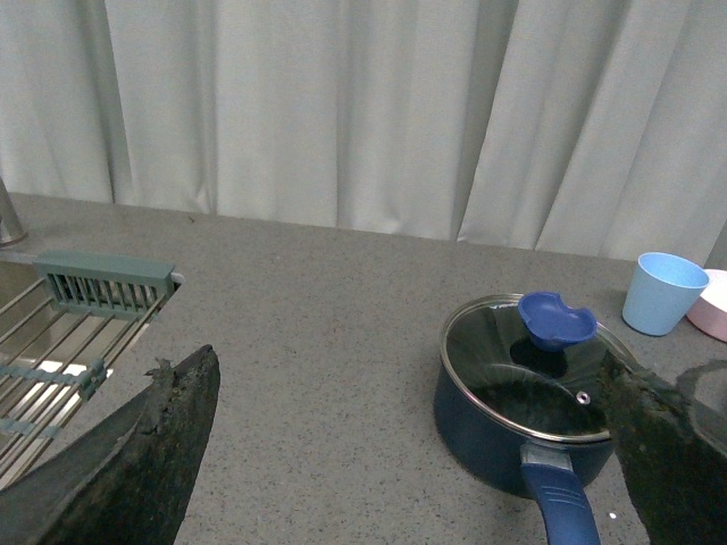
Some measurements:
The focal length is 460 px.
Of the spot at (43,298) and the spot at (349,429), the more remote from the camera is the spot at (43,298).
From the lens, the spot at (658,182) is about 25.4 in away.
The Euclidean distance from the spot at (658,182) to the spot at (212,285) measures 25.2 in.
